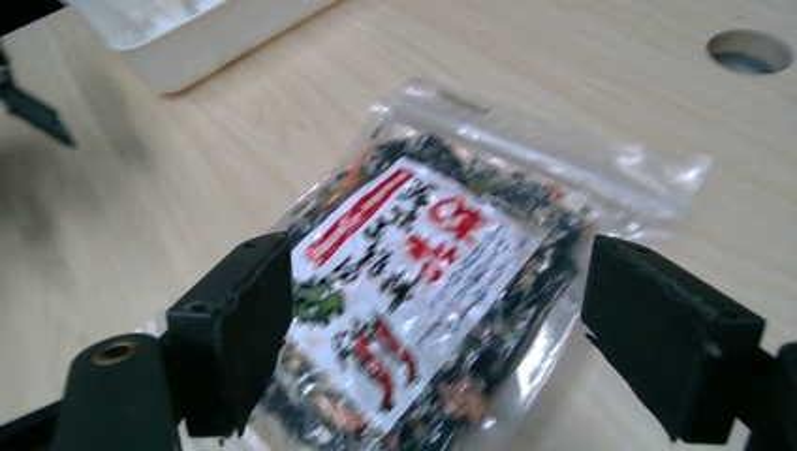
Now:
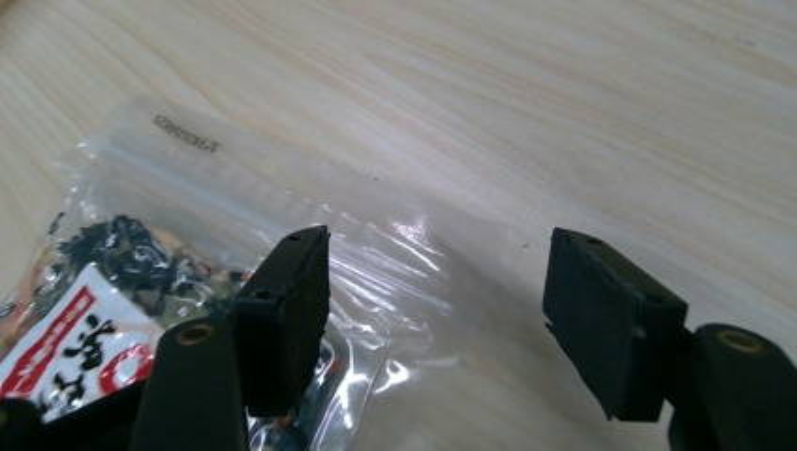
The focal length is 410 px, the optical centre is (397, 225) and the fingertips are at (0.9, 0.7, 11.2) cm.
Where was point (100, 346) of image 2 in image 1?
[427, 195]
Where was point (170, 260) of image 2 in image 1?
[466, 161]
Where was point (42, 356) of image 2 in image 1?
[379, 198]
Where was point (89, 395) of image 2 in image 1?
[421, 219]
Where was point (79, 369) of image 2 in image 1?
[413, 204]
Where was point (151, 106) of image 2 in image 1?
[435, 84]
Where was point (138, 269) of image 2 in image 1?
[445, 162]
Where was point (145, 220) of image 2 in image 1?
[442, 141]
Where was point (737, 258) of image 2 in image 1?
out of view
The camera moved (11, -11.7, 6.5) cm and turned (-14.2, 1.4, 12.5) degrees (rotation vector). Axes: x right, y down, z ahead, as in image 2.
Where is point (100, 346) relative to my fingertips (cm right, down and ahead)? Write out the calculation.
In image 1: (427, 195)
Lens distortion: small
Corrected for the turn = (427, 195) rotated by (14.2, -1.4, -12.5) degrees = (399, 85)
Parallax in x = 399 - 100 = 299 px
Pixels from centre = 399 - 397 = 2 px
Depth = (focal length * move right - pixels from centre * move ahead) / parallax = (410 * 11 - 2 * 6.5) / 299 = (4510 - 13) / 299 = 4497 / 299 = 15.0 cm
Right of the camera ~ -11.0 cm
Down from the camera ~ 4.5 cm
Offset = (right, down, depth) - fingertips = (-11.0, 4.5, 15.0) - (0.9, 0.7, 11.2) = (-11.9, 3.8, 3.8) cm
Would closing now pinch that exact spot? no
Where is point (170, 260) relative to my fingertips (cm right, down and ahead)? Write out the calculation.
In image 1: (466, 161)
Lens distortion: small
Corrected for the turn = (466, 161) rotated by (14.2, -1.4, -12.5) degrees = (432, 38)
Parallax in x = 432 - 170 = 262 px
Pixels from centre = 432 - 397 = 35 px
Depth = (focal length * move right - pixels from centre * move ahead) / parallax = (410 * 11 - 35 * 6.5) / 262 = (4510 - 227.5) / 262 = 4282.5 / 262 = 16.3 cm
Right of the camera = (x - centre x) * depth / focal length = (170 - 397) * 16.3 / 410 = -9.0 cm
Down from the camera = (y - centre y) * depth / focal length = (260 - 225) * 16.3 / 410 = 1.4 cm
Offset = (right, down, depth) - fingertips = (-9.0, 1.4, 16.3) - (0.9, 0.7, 11.2) = (-9.9, 0.7, 5.1) cm
Would closing now pinch that exact spot? no
